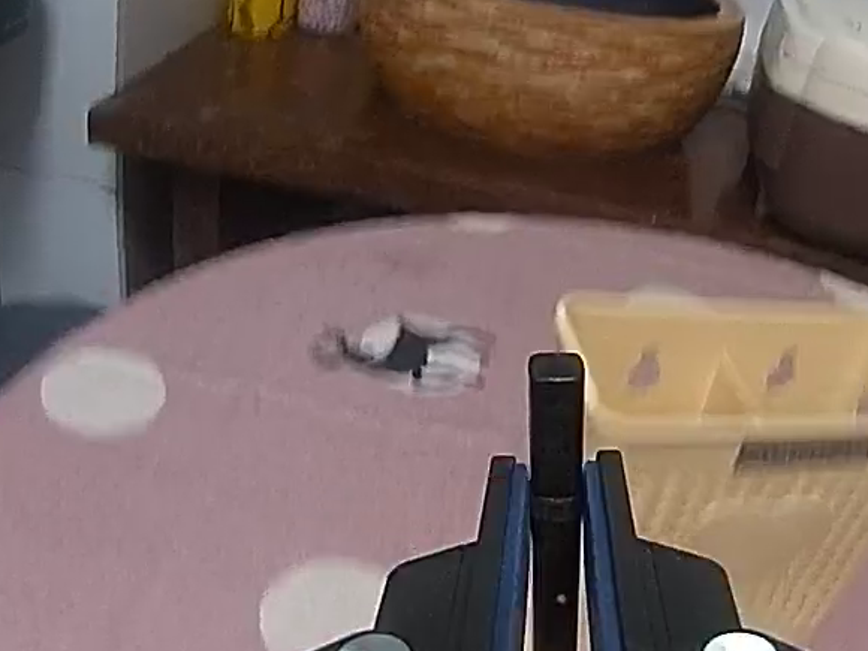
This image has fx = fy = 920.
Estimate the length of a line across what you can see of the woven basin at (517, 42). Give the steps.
True span ≈ 34.1 cm
Opposite edges: (361, 10), (721, 89)
Span in pixels = √((721 − 361)² + (89 − 10)²) = 369 px
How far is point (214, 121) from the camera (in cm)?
77.9
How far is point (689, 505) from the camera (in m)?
0.293
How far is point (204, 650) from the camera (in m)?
0.329
